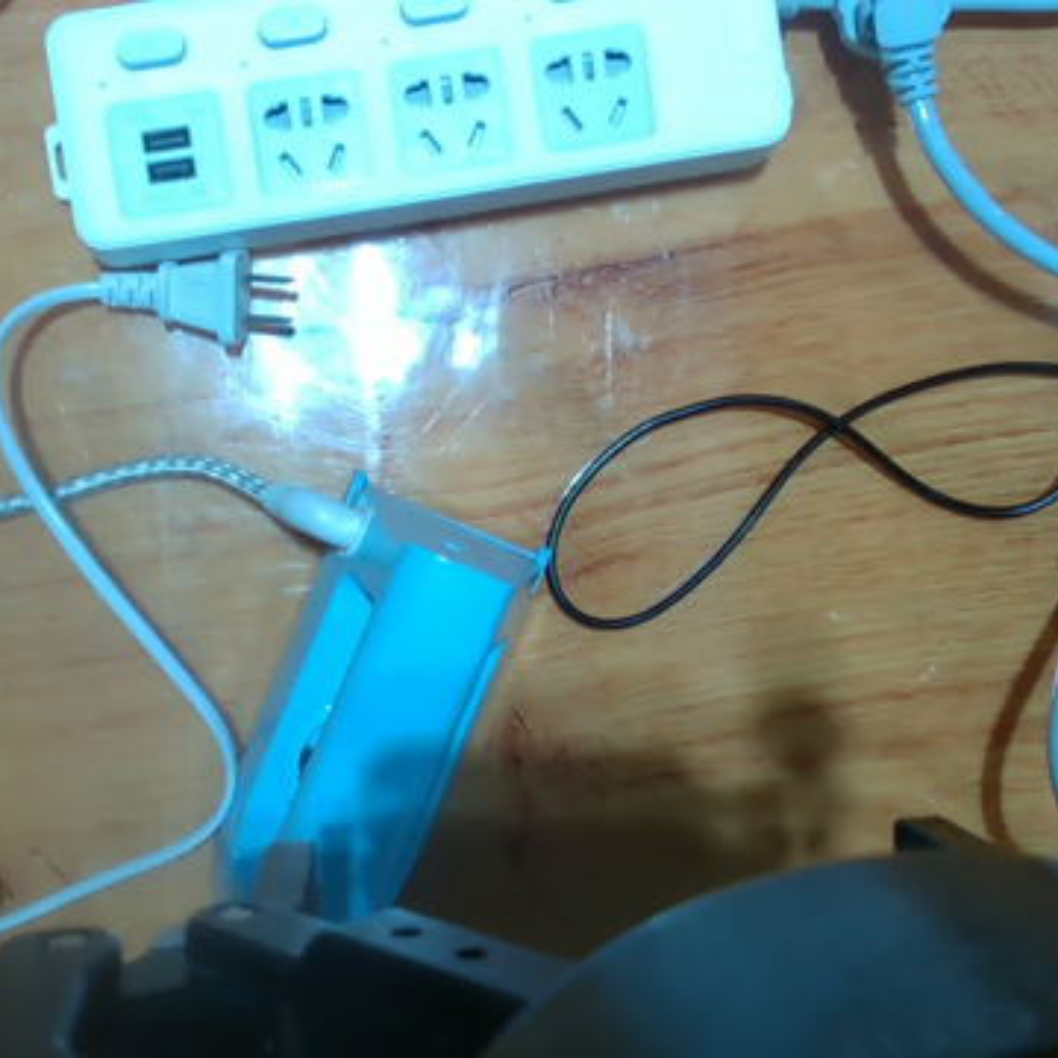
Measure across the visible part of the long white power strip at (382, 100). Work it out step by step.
Physical size ~ 21.8 cm
Endpoints: (49, 146), (780, 46)
Size in pixels = sqrt((780 - 49)**2 + (146 - 46)**2) = 738 px
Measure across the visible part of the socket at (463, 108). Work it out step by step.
Physical size ~ 3.4 cm
Endpoints: (393, 119), (507, 102)
Size in pixels = sqrt((507 - 393)**2 + (119 - 102)**2) = 115 px
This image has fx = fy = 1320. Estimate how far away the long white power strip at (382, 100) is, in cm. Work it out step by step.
Distance from the camera = focal length * physical size / size in pixels = 1320 * 21.8 / 738 = 39.0 cm
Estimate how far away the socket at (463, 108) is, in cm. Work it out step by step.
Distance from the camera = focal length * physical size / size in pixels = 1320 * 3.4 / 115 = 39.0 cm
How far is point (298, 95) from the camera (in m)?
0.393
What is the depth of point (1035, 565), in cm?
42.9
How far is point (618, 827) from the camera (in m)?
0.432
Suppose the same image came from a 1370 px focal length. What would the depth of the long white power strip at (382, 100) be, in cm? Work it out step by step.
Distance from the camera = focal length * physical size / size in pixels = 1370 * 21.8 / 738 = 40.5 cm
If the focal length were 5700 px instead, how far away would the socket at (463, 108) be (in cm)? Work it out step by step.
Distance from the camera = focal length * physical size / size in pixels = 5700 * 3.4 / 115 = 168.5 cm
